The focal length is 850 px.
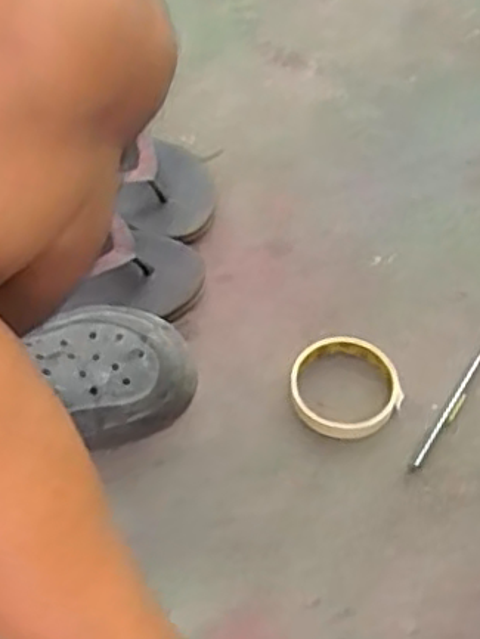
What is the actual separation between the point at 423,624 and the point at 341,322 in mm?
251

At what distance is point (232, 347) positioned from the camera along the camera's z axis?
0.703 m

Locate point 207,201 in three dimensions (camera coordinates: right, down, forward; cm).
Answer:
(-2.9, -10.8, 78.8)

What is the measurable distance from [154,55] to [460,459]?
410mm

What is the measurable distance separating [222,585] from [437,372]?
0.241m

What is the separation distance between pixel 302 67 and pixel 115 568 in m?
0.658

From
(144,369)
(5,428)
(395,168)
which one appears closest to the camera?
(5,428)

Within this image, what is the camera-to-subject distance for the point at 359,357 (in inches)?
27.19

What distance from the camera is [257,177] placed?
0.821 meters

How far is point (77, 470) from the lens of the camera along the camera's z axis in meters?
0.358

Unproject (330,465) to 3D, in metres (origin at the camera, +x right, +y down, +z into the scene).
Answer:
(0.069, 0.112, 0.649)

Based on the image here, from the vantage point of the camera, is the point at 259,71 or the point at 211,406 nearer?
the point at 211,406

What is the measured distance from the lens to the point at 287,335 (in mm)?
706

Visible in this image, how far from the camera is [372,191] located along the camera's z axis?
0.810m

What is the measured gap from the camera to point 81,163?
36.0 cm

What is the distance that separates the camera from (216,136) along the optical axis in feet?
2.809

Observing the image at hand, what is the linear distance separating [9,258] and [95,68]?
0.300ft

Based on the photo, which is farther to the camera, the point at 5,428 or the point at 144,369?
the point at 144,369

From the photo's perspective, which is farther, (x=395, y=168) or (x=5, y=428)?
(x=395, y=168)

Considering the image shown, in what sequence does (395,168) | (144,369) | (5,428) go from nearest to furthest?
(5,428) → (144,369) → (395,168)

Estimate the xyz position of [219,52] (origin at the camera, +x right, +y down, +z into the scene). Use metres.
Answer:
(-0.021, -0.285, 0.917)

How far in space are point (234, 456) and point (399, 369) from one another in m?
0.151

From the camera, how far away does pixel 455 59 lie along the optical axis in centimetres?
89.6
